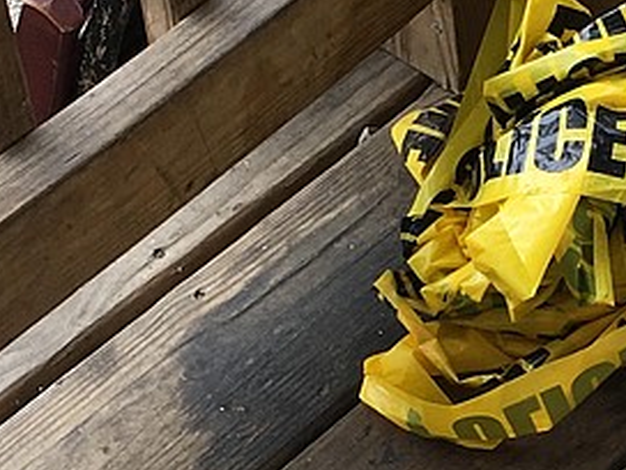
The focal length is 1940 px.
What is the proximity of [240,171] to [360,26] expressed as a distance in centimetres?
29

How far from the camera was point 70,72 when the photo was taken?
86.1 inches

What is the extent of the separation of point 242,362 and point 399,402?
19 centimetres

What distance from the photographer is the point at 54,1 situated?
7.06 feet

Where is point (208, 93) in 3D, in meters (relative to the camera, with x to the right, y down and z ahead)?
(-0.10, -0.13, 1.79)

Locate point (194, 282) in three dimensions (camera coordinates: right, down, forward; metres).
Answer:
(-0.12, 0.05, 2.03)

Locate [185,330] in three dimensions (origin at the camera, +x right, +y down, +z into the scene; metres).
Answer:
(-0.13, 0.10, 1.98)

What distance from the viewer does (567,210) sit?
168 cm

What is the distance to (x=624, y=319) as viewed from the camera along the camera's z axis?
1801mm

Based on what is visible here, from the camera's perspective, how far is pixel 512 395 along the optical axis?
179 cm

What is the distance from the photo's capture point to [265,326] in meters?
1.97

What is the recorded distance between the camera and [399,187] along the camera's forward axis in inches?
81.5

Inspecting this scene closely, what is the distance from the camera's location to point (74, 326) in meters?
2.01

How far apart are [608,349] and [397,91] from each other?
0.50m

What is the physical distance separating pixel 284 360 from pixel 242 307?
8 centimetres

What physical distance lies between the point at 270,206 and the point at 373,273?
0.52 feet

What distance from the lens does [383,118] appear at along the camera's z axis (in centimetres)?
216

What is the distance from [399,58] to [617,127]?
0.53 metres
